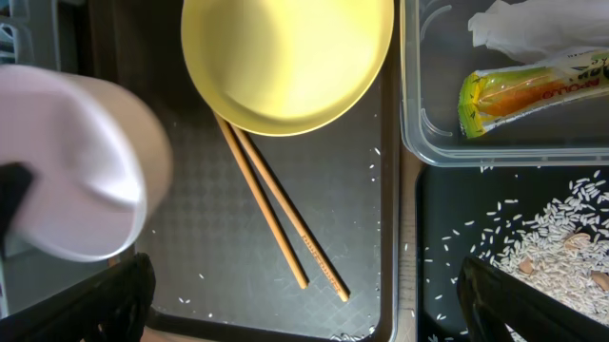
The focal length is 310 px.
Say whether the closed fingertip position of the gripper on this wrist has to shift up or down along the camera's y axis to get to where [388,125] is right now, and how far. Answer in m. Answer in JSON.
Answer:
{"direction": "up", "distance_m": 0.072}

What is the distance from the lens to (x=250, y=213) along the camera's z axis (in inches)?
12.09

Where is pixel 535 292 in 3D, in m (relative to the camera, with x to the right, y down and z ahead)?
(0.052, 0.028, 0.069)

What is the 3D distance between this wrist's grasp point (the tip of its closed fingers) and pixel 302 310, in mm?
235

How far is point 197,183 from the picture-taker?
1.046 feet

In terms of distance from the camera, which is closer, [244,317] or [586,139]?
[586,139]

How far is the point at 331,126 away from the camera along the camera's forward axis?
0.275m

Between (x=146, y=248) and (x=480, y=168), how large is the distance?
1.136 feet

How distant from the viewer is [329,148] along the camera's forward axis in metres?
0.278

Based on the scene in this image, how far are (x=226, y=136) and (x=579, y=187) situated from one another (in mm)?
295

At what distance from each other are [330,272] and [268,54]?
21.0 centimetres

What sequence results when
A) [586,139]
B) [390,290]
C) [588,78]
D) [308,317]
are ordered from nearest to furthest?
[588,78]
[586,139]
[390,290]
[308,317]

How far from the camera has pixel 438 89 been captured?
0.247m

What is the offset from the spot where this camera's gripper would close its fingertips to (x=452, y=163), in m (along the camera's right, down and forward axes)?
(0.078, -0.038, 0.063)

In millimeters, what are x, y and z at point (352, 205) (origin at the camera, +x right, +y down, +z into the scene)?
(46, 32, 279)

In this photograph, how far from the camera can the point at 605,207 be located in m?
0.228

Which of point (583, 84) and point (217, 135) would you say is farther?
point (217, 135)

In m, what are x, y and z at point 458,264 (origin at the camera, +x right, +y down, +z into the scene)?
(0.133, 0.081, 0.261)

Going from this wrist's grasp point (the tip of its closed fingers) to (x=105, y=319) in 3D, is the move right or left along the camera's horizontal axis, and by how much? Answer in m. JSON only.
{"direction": "left", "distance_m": 0.050}

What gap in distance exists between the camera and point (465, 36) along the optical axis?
236 mm

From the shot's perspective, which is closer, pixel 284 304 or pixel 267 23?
pixel 267 23

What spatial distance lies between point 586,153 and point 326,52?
0.211 m

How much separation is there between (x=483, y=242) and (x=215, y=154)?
0.255 meters

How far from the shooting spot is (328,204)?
28.5cm

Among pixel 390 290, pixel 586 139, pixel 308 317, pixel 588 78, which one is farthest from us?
pixel 308 317

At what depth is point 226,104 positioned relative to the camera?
0.963 feet

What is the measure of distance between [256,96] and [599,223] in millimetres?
293
